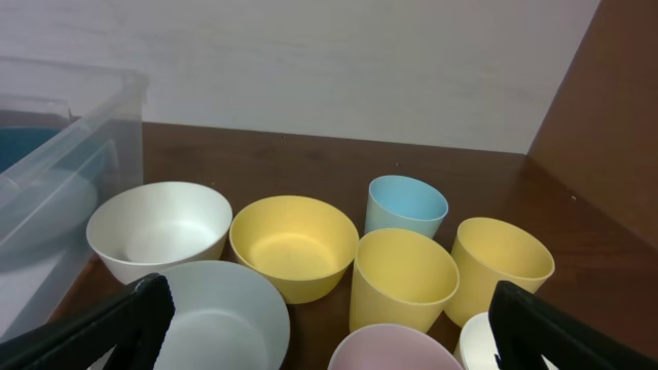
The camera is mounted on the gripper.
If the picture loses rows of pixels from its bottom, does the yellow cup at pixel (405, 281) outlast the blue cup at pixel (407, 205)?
no
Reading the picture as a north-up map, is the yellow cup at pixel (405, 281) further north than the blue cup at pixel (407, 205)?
no
